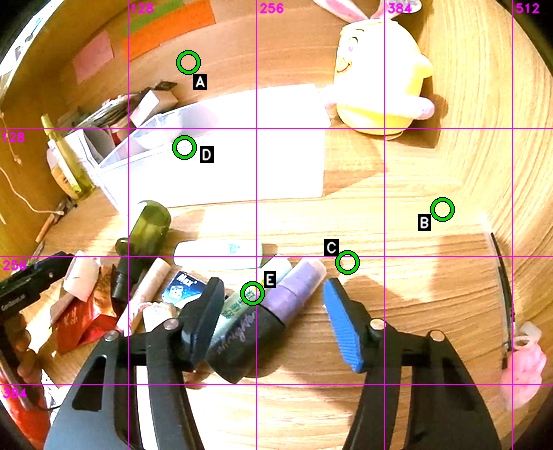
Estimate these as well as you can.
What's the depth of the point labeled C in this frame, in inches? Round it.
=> roughly 6 in
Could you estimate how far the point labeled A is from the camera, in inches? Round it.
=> roughly 11 in
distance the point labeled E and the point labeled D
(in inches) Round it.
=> roughly 5 in
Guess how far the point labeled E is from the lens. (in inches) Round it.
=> roughly 5 in
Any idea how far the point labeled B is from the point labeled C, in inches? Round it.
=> roughly 5 in
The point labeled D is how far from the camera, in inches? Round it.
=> roughly 6 in
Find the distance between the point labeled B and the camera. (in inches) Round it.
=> roughly 6 in
